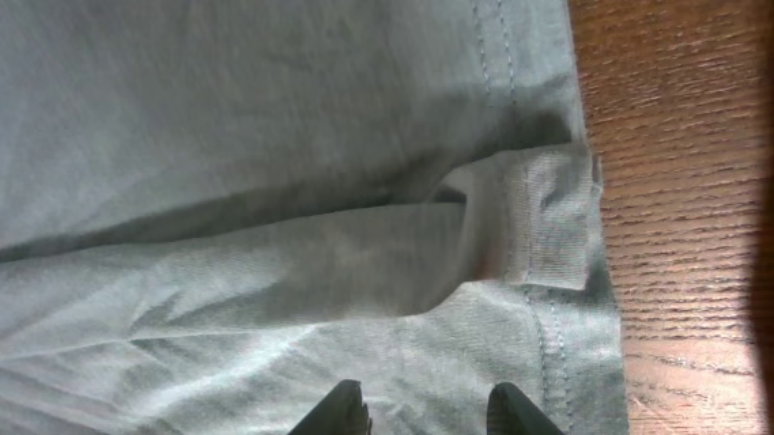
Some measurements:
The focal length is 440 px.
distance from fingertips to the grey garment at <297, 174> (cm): 7.2
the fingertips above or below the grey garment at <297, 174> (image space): below
